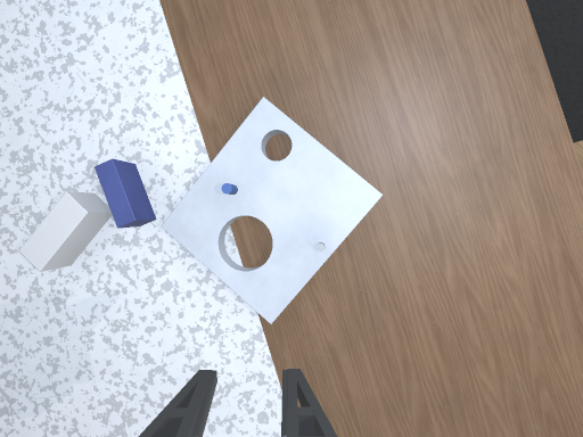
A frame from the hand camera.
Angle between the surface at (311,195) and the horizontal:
0°
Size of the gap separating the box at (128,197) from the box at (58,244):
2.0 centimetres
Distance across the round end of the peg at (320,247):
0.7 centimetres
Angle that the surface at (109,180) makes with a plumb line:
90°
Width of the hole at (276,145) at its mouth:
2.8 centimetres
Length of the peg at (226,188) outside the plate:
1.8 centimetres
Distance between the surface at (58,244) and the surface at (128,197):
7.9 centimetres
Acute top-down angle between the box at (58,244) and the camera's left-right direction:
48°
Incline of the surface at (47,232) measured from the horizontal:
0°
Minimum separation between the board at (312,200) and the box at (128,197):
1.5 centimetres
